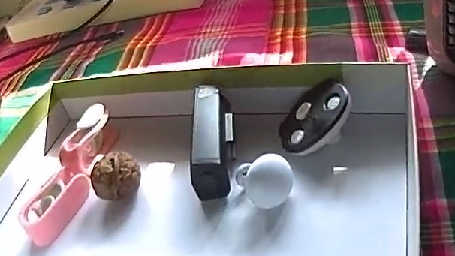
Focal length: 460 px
### Using the usual image convention with the origin at the top-left corner, which has a greater row index: the white knob or the black key fob?
the white knob

### If a cursor that belongs on the white knob sat on the walnut instead, which way would it be off, left or right?
left

### If the image were mirrored left-to-right, which side would the walnut be on relative to the white knob, right or left?
right

### If the goal is to get the black key fob farther from the photo's vertical midline, should I tap its left or right side?
left

### To get the black key fob more centred, should the arm rotate the camera a bit left?
no

